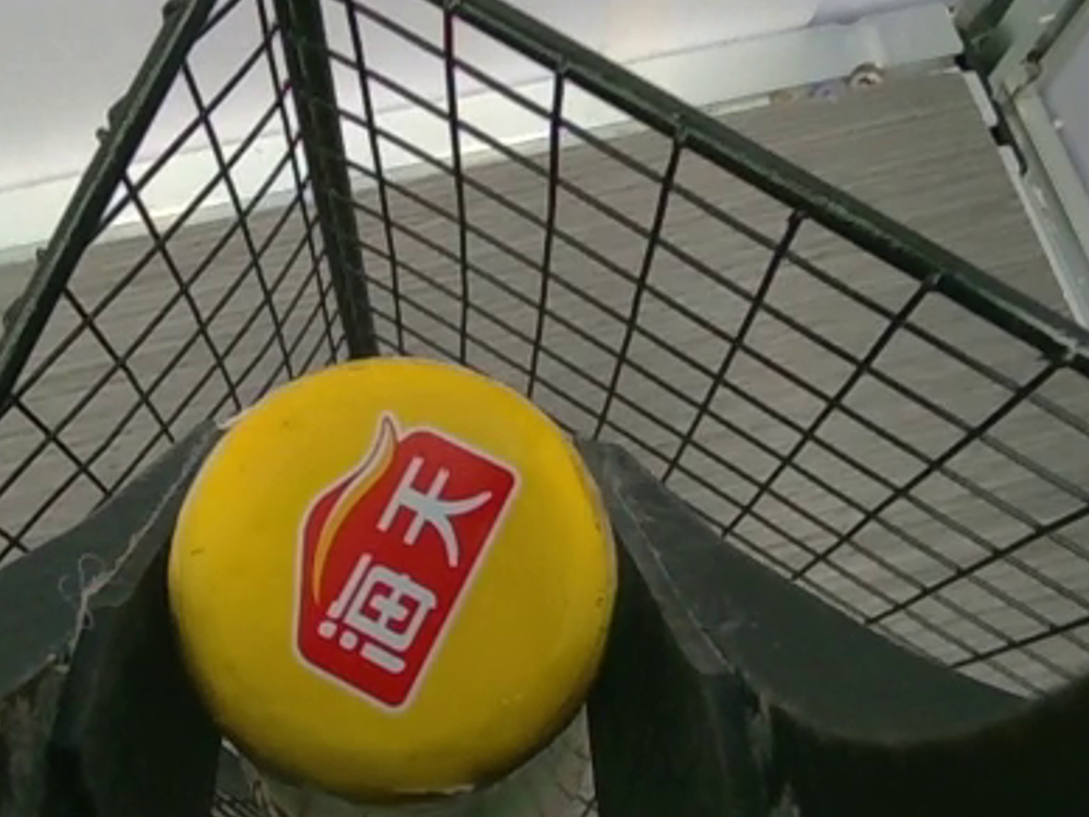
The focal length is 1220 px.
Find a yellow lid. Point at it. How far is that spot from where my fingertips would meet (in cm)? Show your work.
Where the fingertips would meet: at (408, 461), depth ≈ 14.9 cm
Yellow lid: at (388, 546), depth ≈ 9.2 cm
Ahead = object depth - fingertip depth = 9.2 - 14.9 = -5.7 cm
Right of the fingertips ≈ 0.0 cm
Down from the fingertips ≈ 0.0 cm
Straight-line distance = √(ahead² + right² + down²) = √((-5.7)² + 0.0² + 0.0²) = 5.7 cm
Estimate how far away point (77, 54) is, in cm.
34.6
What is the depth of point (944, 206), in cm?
37.8
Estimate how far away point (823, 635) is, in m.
0.09
